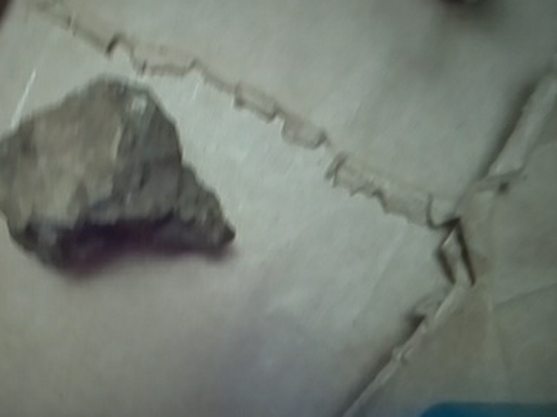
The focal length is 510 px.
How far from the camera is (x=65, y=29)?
0.103 meters

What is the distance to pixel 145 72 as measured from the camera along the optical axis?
0.103 meters

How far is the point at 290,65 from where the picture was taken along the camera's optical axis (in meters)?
0.107

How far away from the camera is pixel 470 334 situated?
0.103 meters

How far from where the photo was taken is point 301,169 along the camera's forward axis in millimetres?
105

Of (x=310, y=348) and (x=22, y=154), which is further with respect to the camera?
(x=310, y=348)

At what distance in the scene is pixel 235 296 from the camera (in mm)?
100

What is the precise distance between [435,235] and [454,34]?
0.041m

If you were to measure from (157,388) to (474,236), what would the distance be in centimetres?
6.9

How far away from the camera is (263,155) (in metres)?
0.104

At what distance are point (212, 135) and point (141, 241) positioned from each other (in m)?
0.025

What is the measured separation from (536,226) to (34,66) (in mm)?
105

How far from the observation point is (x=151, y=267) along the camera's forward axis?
0.099 m

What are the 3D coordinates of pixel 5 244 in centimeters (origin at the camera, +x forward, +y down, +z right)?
(9.6, 0.7, -5.6)

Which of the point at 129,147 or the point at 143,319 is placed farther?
the point at 143,319

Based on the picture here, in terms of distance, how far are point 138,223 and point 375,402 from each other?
5.9cm

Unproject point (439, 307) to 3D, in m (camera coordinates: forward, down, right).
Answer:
(0.104, 0.019, 0.032)

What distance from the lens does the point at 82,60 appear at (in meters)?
0.102

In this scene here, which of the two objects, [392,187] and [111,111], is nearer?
[111,111]

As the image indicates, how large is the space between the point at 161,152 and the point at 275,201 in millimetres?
31

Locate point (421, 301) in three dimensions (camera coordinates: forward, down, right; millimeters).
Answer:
(104, 18, 28)
